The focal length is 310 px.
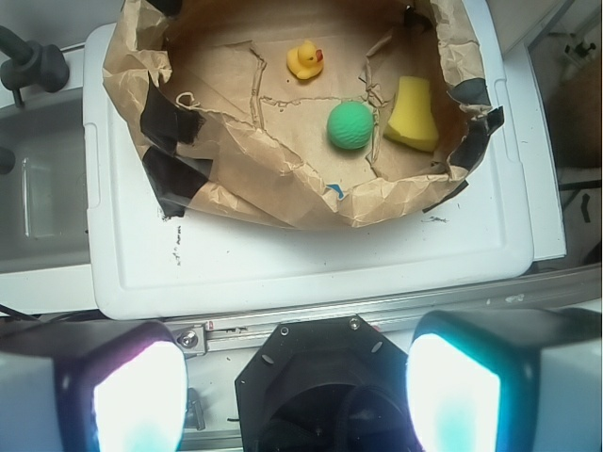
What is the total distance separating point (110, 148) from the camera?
0.287 m

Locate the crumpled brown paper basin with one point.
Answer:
(236,188)

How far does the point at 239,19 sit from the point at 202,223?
0.655ft

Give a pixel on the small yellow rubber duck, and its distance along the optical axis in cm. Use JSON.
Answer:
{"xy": [305, 58], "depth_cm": 27.2}

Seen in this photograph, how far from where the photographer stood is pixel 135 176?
28.6 centimetres

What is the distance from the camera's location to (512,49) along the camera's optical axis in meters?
0.297

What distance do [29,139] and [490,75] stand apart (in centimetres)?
46.8

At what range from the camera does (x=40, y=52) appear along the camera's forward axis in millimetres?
271

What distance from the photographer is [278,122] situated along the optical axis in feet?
0.956

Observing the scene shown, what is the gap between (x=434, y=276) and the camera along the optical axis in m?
0.280

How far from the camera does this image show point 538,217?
285 mm

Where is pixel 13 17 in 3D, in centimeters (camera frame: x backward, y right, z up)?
(-25.9, -26.8, 20.9)

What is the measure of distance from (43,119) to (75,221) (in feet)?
0.374

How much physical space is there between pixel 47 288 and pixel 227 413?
0.207 meters

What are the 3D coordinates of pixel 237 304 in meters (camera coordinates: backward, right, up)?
(-0.278, -0.043, -0.066)

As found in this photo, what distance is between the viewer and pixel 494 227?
284 millimetres
